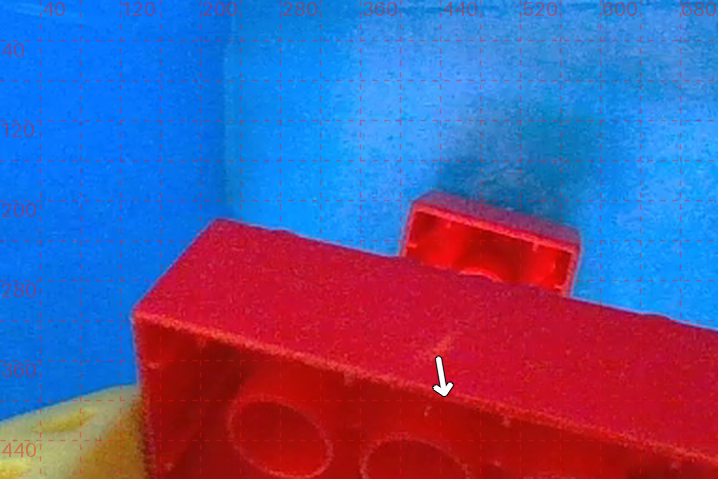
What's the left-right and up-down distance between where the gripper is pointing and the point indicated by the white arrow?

Approximately 0.0 inches right and 0.8 inches up.

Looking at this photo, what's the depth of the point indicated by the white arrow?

Somewhere near 2.7 inches.

